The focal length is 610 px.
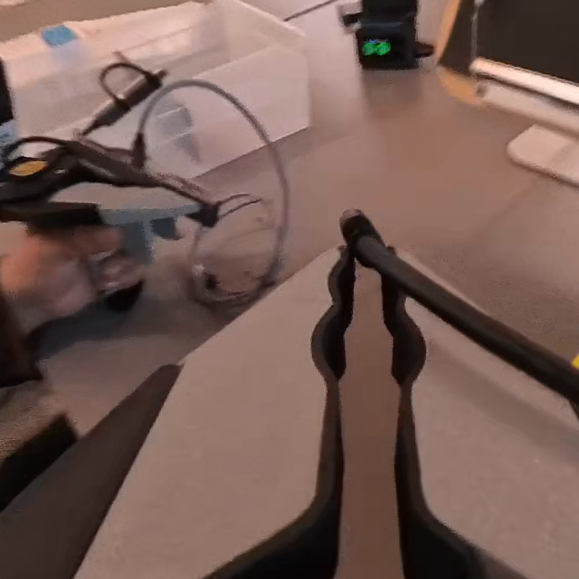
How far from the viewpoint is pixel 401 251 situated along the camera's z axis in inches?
19.93

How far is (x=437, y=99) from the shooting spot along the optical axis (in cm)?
68.7

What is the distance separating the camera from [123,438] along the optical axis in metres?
0.09

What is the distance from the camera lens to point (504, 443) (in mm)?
78
